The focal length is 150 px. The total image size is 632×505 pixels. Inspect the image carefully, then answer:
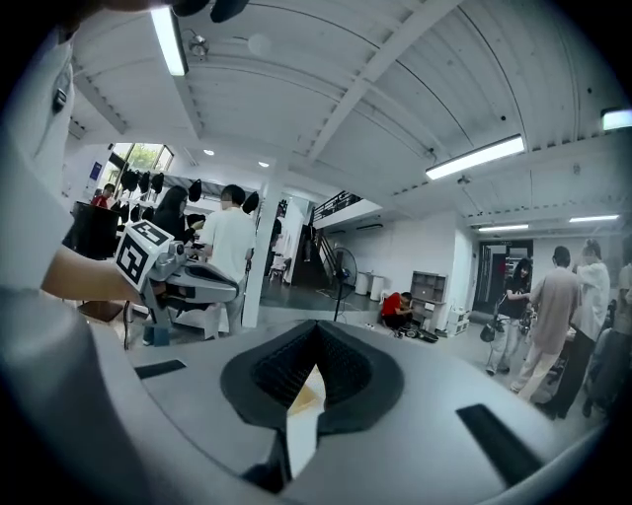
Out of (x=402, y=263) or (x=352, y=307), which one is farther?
(x=402, y=263)

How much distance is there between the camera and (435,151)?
1505 mm

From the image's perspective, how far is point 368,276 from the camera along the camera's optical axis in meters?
4.82

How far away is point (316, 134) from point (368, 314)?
11.281 ft

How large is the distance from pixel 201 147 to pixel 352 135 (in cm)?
259.7

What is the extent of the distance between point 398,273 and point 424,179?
2615 millimetres

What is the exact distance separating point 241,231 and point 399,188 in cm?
305.9

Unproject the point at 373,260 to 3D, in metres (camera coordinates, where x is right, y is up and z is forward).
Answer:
(1.897, -0.386, 4.846)

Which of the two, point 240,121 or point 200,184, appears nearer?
point 200,184

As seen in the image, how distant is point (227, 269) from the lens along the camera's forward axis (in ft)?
3.53

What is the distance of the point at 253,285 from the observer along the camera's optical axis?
2099 mm

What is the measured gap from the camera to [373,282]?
4.23 meters

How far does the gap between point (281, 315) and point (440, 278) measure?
3457mm

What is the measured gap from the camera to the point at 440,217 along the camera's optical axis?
3.02 meters

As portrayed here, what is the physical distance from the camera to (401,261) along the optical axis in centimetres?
388.6

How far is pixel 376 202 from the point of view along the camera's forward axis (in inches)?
122.35

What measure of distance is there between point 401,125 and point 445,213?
2705 millimetres

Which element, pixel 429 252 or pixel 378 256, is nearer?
pixel 429 252

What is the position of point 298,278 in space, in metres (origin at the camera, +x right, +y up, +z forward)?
(-0.571, -0.889, 4.461)

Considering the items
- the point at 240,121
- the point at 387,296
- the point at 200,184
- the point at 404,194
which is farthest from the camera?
the point at 387,296

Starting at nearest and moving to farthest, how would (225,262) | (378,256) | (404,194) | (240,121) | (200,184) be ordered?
1. (225,262)
2. (200,184)
3. (240,121)
4. (404,194)
5. (378,256)

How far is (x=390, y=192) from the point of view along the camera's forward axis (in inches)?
119.08

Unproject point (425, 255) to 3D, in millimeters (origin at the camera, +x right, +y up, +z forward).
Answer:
(2707, -164, 3284)
